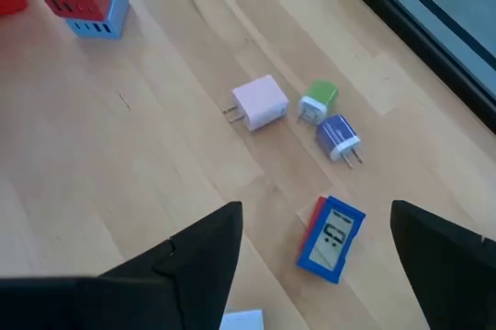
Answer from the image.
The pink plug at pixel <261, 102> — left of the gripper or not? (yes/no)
Yes.
